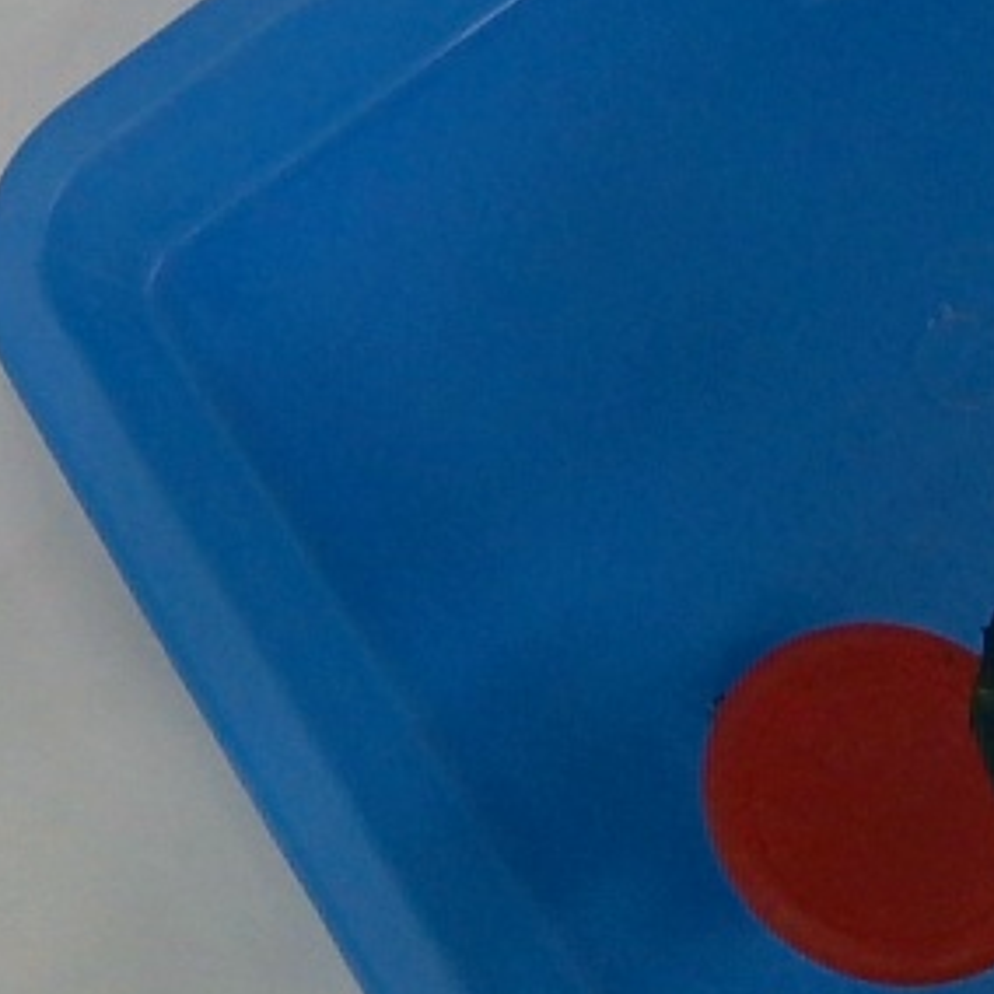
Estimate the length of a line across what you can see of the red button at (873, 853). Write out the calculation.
Actual size ≈ 3.8 cm
Edge pixels: (814, 636), (909, 983)
Size in pixels = √((909 − 814)² + (983 − 636)²) = 360 px
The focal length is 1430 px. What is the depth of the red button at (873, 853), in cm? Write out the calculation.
Depth = focal length × actual size / size in pixels = 1430 × 3.8 / 360 = 15.1 cm
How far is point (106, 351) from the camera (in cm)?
25.7
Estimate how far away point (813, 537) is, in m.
0.236
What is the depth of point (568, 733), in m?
0.235
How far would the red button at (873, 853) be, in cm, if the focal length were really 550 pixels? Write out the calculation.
Depth = focal length × actual size / size in pixels = 550 × 3.8 / 360 = 5.8 cm
